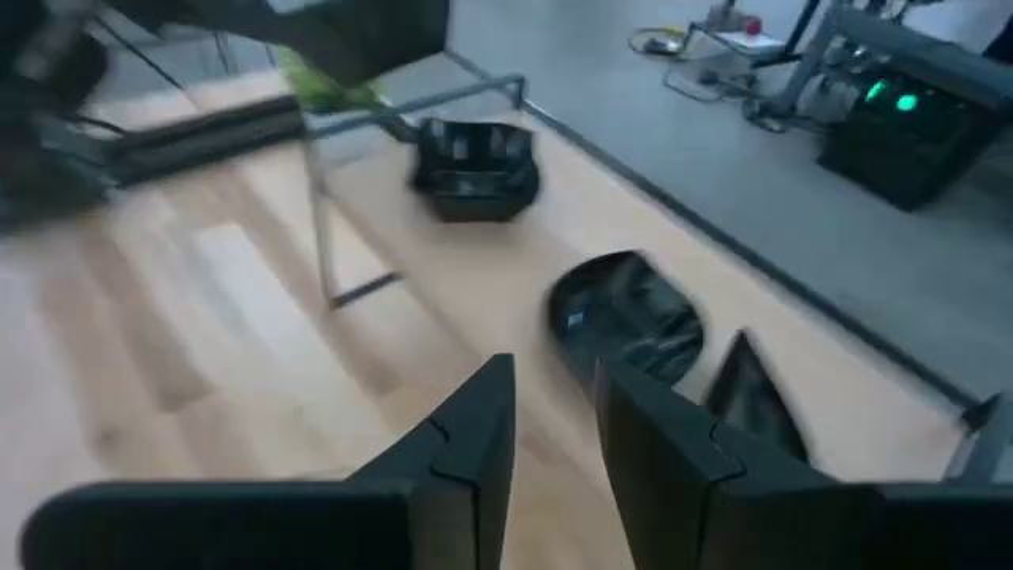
If I'm looking through this camera, how far away is the squarish plate in cm? A rough figure will do.
36 cm
Width across the squarish plate, please. Use cm. A rough figure will do.
9 cm
